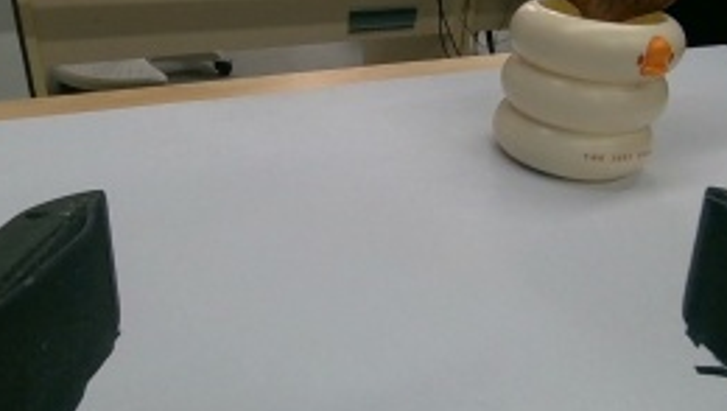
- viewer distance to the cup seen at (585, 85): 0.357 meters.
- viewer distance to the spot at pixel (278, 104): 0.466 meters.
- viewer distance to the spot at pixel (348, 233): 0.322 meters.
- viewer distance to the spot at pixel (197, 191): 0.346 meters.
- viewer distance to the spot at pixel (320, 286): 0.283 meters.
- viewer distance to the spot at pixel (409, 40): 1.707 meters.
